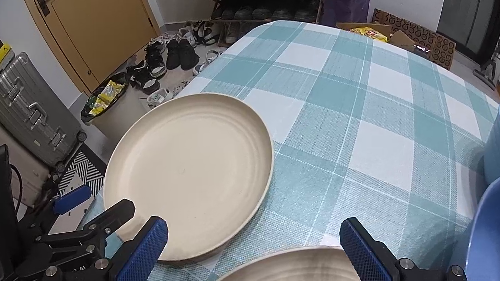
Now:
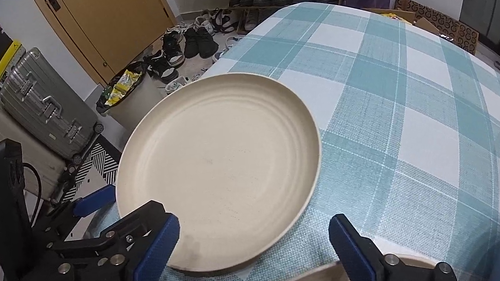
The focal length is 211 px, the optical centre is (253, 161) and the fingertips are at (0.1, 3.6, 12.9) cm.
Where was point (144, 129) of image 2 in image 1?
[127, 142]
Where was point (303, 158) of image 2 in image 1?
[261, 168]
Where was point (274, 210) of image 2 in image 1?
[235, 212]
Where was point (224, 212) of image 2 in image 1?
[193, 213]
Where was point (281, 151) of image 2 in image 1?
[243, 162]
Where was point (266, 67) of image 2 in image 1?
[236, 86]
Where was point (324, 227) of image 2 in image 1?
[278, 226]
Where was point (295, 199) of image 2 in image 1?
[252, 202]
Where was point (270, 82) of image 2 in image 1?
[236, 101]
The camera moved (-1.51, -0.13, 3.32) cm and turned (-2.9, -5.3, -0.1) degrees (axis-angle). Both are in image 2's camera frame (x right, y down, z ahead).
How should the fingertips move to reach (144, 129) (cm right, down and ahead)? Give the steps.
Same point in image 1: (127, 142)
Lens distortion: too large to triangulate
Depth ≈ 21.5 cm
Right of the camera ≈ -12.4 cm
Down from the camera ≈ -3.6 cm
Offset = (right, down, depth) − fingertips = (-12.4, -3.6, 21.5) − (0.1, 3.6, 12.9) = (-12.5, -7.2, 8.6) cm
Would the fingertips close on that exact spot? no
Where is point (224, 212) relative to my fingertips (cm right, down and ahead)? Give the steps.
Same point in image 1: (193, 213)
Lens distortion: too large to triangulate
Depth ≈ 17.2 cm
Right of the camera ≈ -2.5 cm
Down from the camera ≈ 4.3 cm
Offset = (right, down, depth) − fingertips = (-2.5, 4.3, 17.2) − (0.1, 3.6, 12.9) = (-2.6, 0.7, 4.3) cm
Would the fingertips close on that exact spot? no
